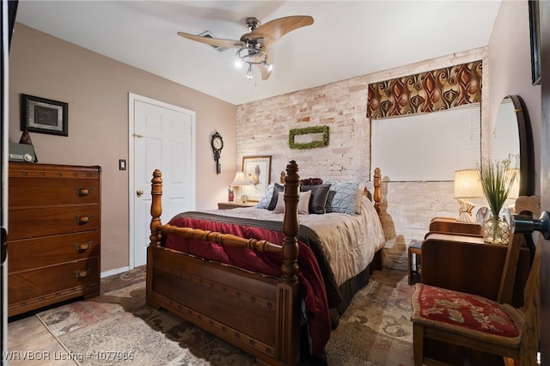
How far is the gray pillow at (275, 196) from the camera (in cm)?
319.8
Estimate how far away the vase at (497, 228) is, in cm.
150.6
